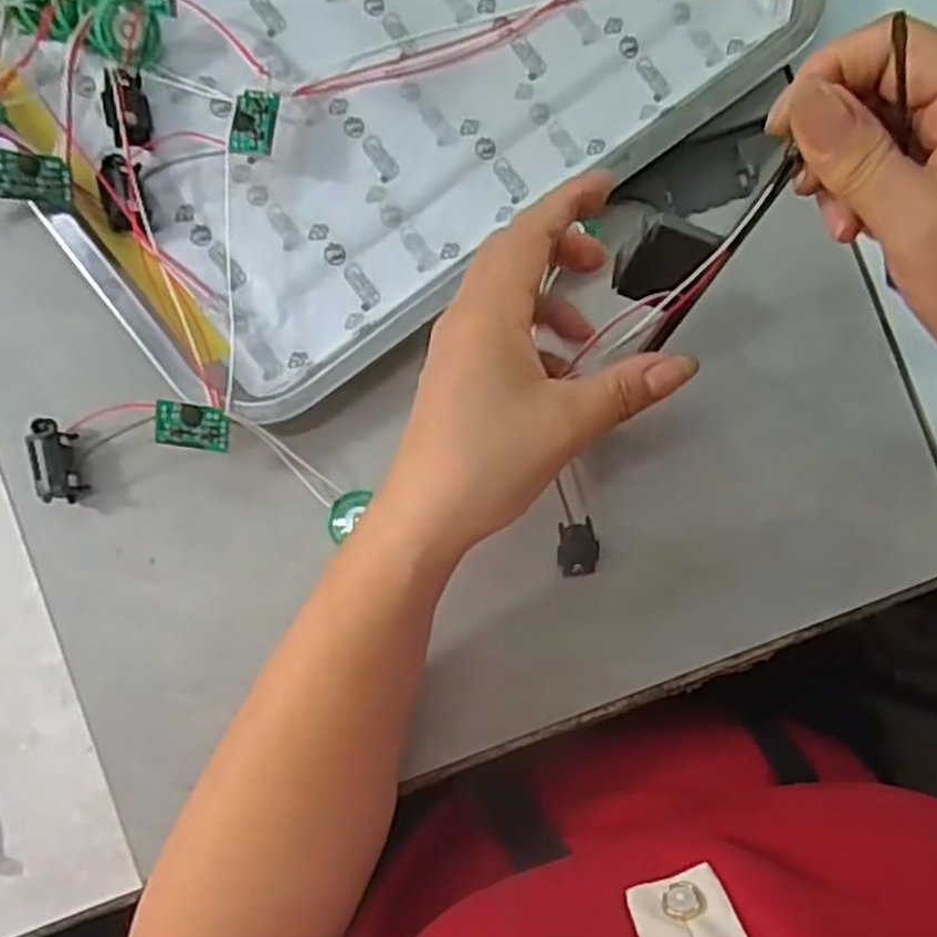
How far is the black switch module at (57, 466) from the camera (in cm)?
35.8
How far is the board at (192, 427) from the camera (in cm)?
34.2
